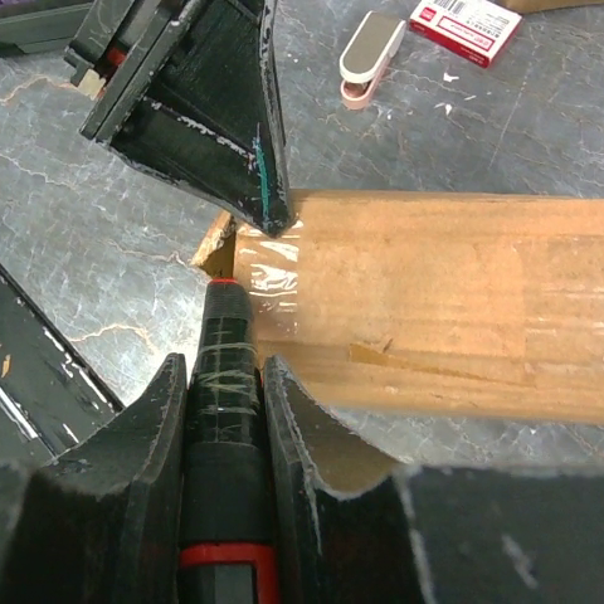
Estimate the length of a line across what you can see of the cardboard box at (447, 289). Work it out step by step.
Actual span ≈ 8.2 cm
Endpoints: (446, 413), (449, 194)
Span in pixels = √((449 - 446)² + (413 - 194)²) = 219 px
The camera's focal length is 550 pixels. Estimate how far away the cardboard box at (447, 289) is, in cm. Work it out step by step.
Depth = focal length × actual span / span in pixels = 550 × 8.2 / 219 = 20.6 cm
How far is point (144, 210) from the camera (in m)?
0.444
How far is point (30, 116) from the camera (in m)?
0.484
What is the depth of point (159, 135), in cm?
19.2
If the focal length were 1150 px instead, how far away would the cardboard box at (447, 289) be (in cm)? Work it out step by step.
Depth = focal length × actual span / span in pixels = 1150 × 8.2 / 219 = 43.1 cm
